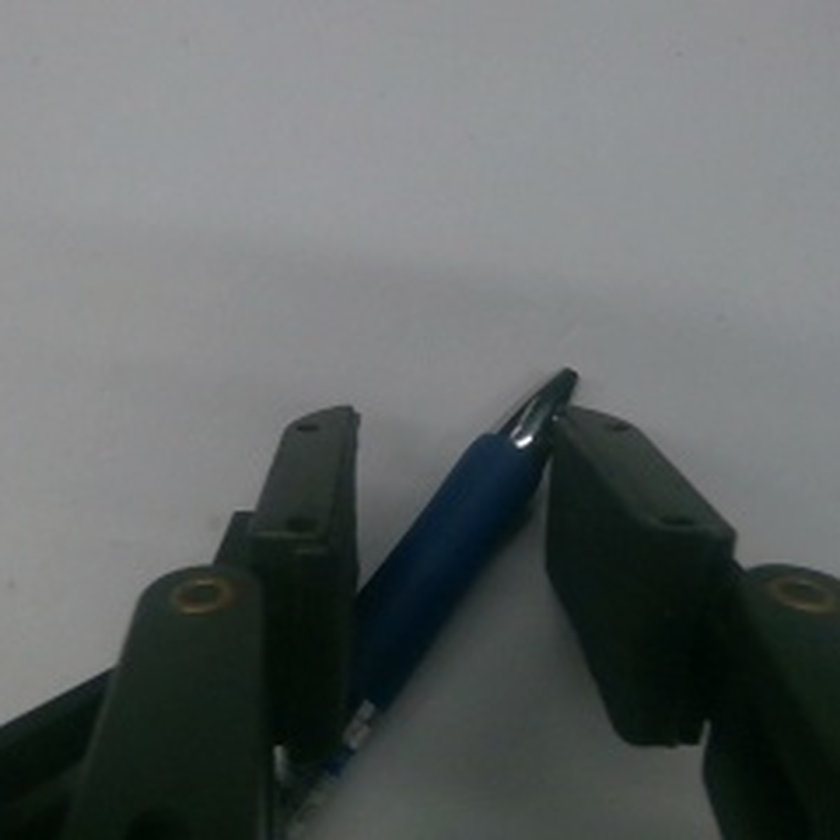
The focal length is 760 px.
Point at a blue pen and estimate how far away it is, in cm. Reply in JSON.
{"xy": [411, 596], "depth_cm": 10.3}
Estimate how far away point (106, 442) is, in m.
0.114
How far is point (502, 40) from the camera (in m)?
0.144
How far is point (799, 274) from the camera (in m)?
0.124
